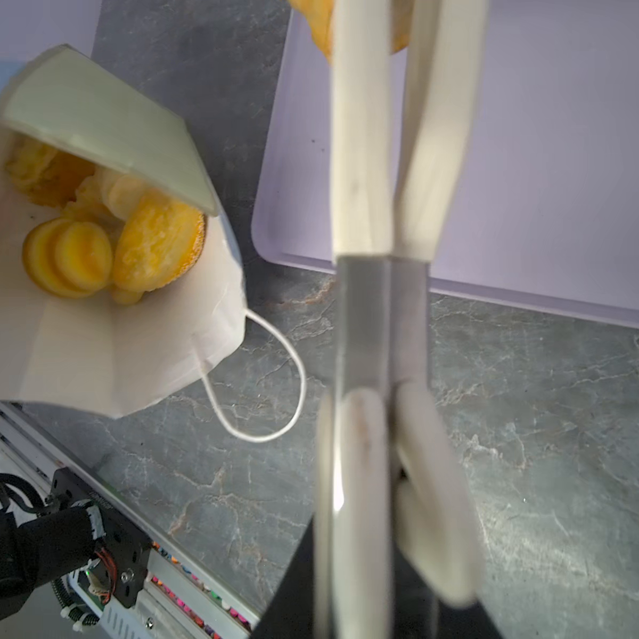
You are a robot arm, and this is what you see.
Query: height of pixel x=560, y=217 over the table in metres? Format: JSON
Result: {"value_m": 0.000}
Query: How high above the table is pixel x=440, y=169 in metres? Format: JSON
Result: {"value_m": 0.191}
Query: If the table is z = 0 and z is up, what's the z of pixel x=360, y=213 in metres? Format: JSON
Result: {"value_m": 0.201}
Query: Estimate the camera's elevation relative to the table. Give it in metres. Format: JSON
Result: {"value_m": 0.254}
